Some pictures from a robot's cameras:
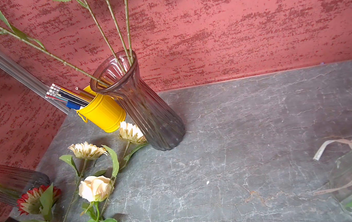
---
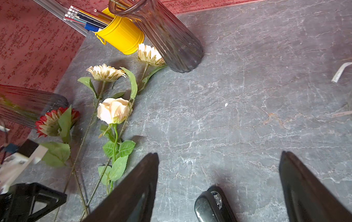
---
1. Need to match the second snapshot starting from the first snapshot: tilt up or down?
down
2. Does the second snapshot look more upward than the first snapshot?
no
